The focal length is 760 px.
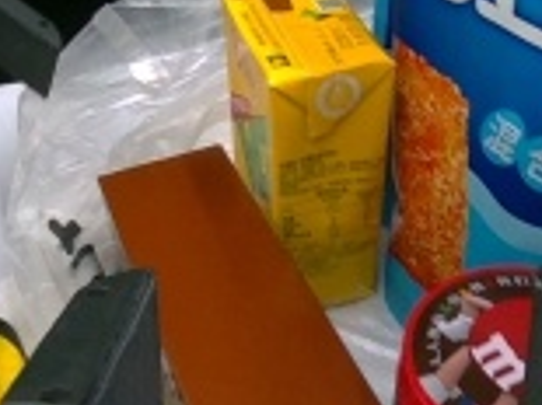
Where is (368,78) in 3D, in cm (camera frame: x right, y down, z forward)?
(3.0, -3.7, 23.4)

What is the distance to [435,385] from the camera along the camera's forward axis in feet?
0.584

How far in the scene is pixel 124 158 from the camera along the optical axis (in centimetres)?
29.9

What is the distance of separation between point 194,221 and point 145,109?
0.233ft

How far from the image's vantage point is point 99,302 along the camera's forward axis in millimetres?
91

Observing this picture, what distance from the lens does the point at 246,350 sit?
214mm

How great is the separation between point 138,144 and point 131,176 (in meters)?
0.023

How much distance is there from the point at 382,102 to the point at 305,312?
7.0 centimetres

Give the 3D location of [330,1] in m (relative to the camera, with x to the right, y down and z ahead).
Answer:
(0.020, -0.066, 0.258)

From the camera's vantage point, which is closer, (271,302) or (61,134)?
(271,302)

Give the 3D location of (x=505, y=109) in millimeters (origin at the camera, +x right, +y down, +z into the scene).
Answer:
(63, -25, 207)

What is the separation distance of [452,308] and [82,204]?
0.514 ft

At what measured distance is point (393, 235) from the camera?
27.5 cm

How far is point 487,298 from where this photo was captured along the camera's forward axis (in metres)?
0.198

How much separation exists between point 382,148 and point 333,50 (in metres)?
0.037

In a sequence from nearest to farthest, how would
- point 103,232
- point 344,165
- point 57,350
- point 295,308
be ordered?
1. point 57,350
2. point 295,308
3. point 344,165
4. point 103,232

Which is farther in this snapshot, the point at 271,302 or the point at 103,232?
the point at 103,232

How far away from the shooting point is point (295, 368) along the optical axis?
0.684 feet

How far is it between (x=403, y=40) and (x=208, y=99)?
0.302 feet

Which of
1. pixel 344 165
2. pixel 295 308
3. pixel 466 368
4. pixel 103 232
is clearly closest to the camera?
pixel 466 368

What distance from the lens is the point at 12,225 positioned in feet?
0.919

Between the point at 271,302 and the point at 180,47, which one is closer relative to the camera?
the point at 271,302

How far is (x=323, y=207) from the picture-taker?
260 millimetres
